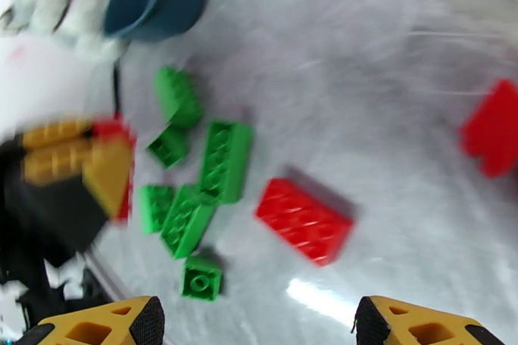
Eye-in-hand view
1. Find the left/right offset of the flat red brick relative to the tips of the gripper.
2.8 centimetres right
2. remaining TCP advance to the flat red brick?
9.7 centimetres
